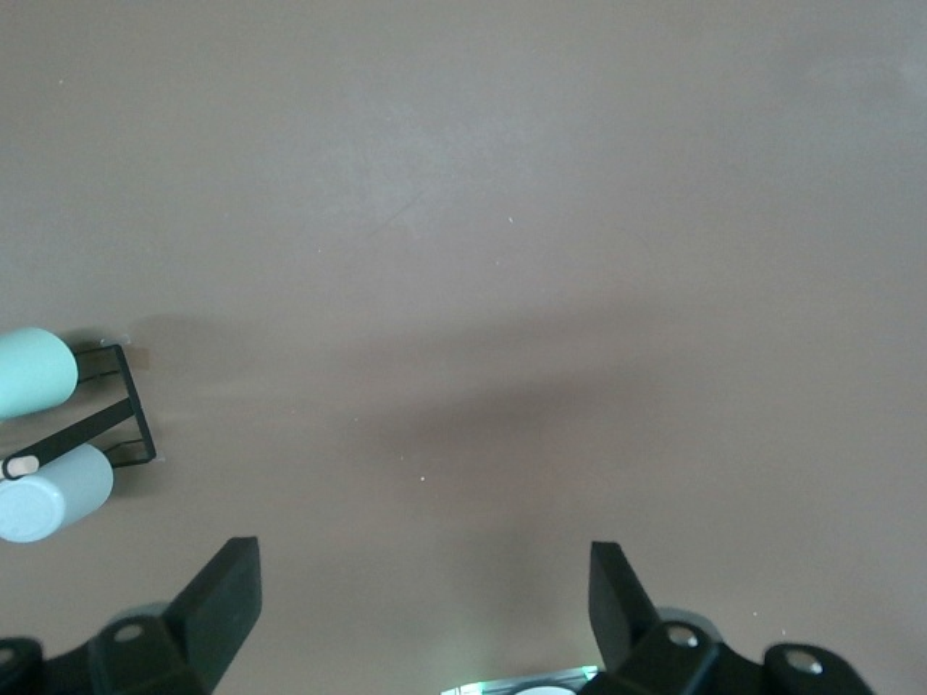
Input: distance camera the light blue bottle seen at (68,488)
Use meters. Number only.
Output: 0.473
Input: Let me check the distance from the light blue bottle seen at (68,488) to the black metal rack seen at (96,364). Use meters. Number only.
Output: 0.159
